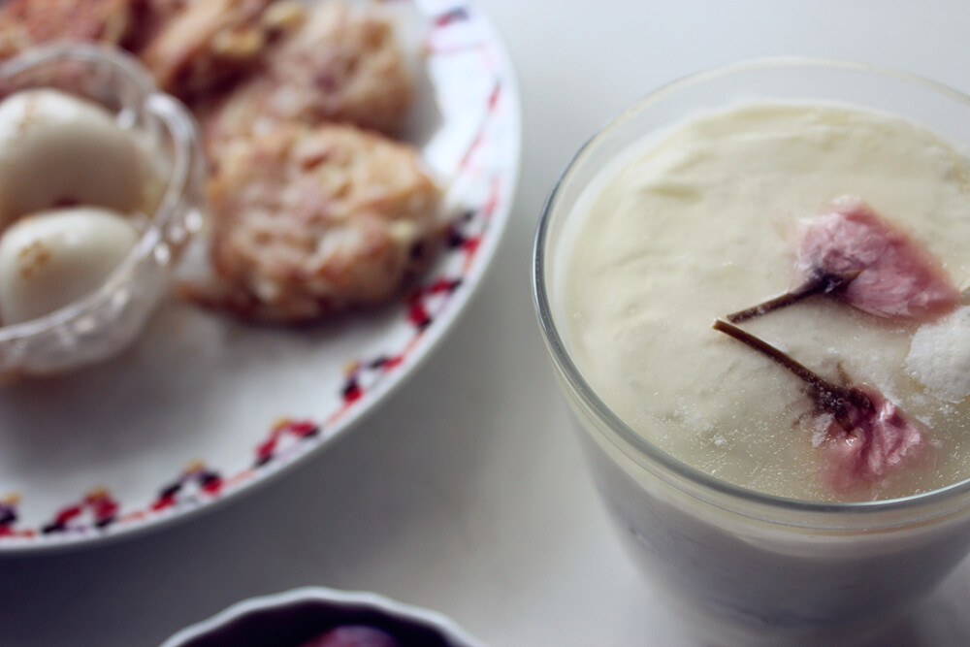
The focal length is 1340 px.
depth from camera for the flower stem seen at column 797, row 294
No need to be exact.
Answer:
0.21 metres
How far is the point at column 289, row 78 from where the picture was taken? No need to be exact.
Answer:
0.34 metres
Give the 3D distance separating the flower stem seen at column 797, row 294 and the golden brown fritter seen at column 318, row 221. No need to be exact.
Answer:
0.13 metres
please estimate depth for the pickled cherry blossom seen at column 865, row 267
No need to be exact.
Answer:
0.21 metres
